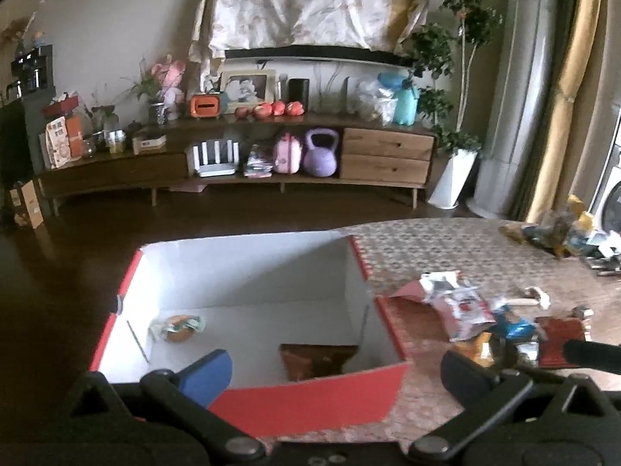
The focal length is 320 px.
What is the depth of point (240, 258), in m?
0.402
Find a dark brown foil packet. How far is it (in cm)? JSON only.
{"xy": [317, 359], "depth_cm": 31.9}
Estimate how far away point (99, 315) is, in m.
1.032
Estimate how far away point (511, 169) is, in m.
1.656
